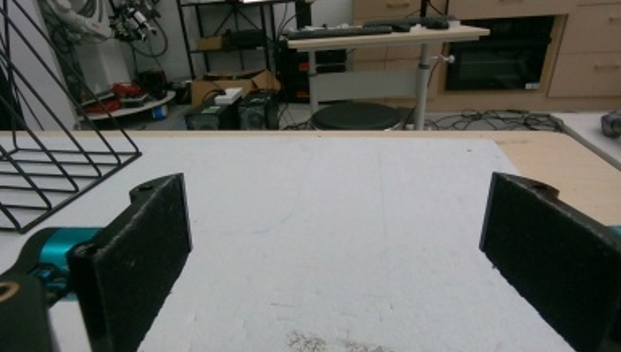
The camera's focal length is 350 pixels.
The spot at pixel (52,262) closer than 30 mm to the lens?
(A) Yes
(B) No
=> B
Estimate the camera's range to the spot at pixel (318,139).
(A) 765 mm
(B) 423 mm
=> B
camera to the spot at pixel (279,205) distance pls
(A) 293 mm
(B) 177 mm
=> A
